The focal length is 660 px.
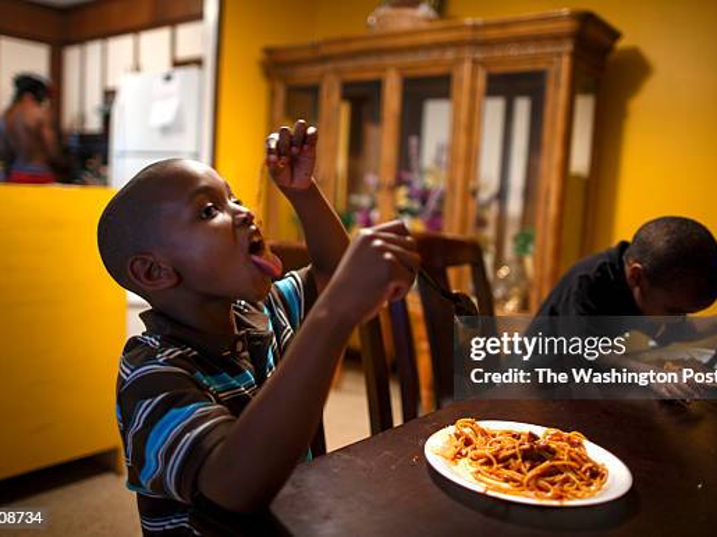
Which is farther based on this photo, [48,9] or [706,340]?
[48,9]

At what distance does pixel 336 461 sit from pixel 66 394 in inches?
59.1

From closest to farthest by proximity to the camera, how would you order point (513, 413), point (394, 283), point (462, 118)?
point (394, 283), point (513, 413), point (462, 118)

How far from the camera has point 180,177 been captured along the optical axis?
30.1 inches

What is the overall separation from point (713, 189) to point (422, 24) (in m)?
1.40

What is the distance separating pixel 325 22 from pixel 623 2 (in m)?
1.67

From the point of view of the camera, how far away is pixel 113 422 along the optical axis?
2.10m

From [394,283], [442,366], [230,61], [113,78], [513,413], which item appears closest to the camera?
[394,283]

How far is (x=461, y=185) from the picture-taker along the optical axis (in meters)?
2.86

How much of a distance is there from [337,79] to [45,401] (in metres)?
1.98

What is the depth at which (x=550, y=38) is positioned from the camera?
2.53m

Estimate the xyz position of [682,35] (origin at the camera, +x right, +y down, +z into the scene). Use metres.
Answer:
(1.32, -0.95, 2.64)

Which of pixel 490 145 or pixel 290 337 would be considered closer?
pixel 290 337

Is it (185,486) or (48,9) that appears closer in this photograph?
(185,486)

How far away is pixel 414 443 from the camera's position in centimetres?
79

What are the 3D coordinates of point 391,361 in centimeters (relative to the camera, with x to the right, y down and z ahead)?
(17, 47, 333)

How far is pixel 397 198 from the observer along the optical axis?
3.09m

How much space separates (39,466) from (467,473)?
1.67 meters

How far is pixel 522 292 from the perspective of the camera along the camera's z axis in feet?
9.12

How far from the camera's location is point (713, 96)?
8.51ft

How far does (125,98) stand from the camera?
3563mm

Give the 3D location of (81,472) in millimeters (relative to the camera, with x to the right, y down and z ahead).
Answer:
(-880, 649, 2118)

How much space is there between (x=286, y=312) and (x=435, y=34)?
212cm
